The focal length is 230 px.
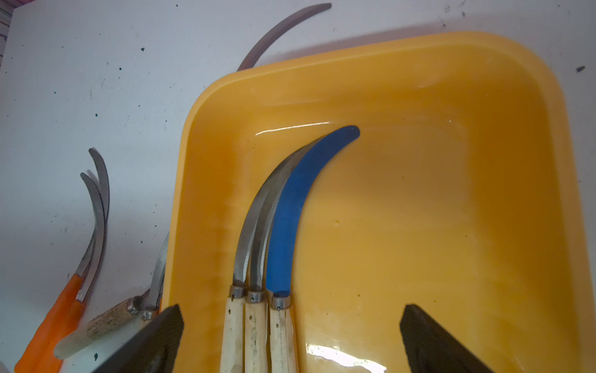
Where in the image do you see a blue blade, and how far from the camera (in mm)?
(292, 213), 211 mm

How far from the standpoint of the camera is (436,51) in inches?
5.65

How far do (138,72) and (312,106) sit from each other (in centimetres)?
28.6

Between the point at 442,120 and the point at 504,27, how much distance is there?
8.9 cm

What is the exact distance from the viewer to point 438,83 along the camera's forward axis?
0.169 metres

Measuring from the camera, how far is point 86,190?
13.18 inches

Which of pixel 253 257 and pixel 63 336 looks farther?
pixel 63 336

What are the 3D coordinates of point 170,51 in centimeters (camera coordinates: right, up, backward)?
(-17.8, 17.5, -32.1)

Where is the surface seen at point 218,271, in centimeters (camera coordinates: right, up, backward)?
(-7.3, -7.2, -20.9)

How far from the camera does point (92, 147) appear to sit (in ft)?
1.123

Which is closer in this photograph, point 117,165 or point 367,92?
point 367,92

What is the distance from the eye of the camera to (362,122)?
0.217m

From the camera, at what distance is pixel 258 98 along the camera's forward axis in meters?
0.202

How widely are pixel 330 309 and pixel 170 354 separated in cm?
14.8

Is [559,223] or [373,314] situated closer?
[559,223]

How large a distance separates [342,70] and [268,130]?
0.099 meters

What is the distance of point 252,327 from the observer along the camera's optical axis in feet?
0.668

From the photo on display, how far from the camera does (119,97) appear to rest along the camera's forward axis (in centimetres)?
34.0
